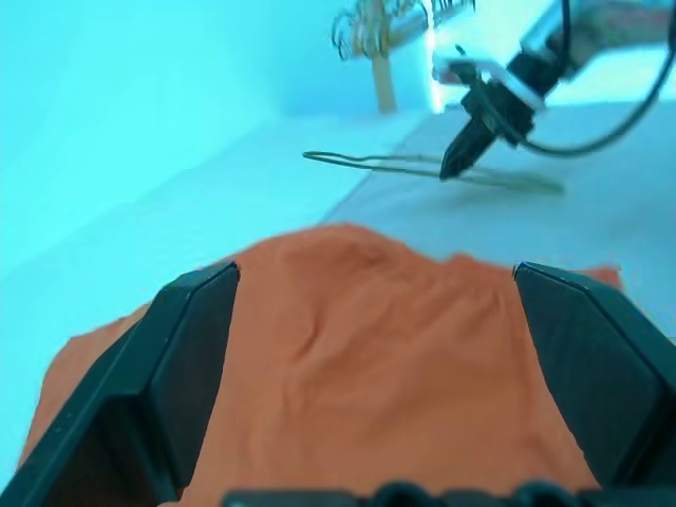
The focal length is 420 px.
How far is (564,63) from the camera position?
36.6 centimetres

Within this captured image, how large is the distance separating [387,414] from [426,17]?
0.788 meters

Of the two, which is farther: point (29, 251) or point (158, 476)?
point (29, 251)

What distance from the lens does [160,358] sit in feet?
0.209

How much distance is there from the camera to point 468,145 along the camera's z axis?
0.436 m

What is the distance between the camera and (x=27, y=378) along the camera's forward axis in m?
0.426

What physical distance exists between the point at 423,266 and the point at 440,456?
19.0 cm

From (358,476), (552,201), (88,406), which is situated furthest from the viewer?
(552,201)

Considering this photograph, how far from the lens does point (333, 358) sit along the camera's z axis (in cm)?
32.5

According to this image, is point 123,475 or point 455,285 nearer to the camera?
point 123,475

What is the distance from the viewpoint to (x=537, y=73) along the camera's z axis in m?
0.373

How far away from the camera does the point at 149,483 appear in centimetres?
6.6

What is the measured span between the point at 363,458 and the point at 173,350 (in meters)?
0.226

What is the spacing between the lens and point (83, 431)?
5.6 cm

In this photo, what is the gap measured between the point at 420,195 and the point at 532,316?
1.506ft

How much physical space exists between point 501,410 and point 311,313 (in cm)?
17.0

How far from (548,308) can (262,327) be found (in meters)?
0.288

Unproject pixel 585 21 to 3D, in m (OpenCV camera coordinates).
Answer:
(0.207, -0.194, 0.343)

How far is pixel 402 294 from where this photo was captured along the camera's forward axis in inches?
14.54

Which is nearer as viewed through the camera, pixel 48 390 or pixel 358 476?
pixel 358 476

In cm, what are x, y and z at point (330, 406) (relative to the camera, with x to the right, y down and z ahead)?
(-0.6, 10.9, 29.4)

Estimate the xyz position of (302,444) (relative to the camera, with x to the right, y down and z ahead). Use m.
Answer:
(-0.024, 0.127, 0.274)

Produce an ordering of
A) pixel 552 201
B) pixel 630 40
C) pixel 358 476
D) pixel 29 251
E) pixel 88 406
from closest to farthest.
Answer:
pixel 88 406 → pixel 358 476 → pixel 630 40 → pixel 552 201 → pixel 29 251
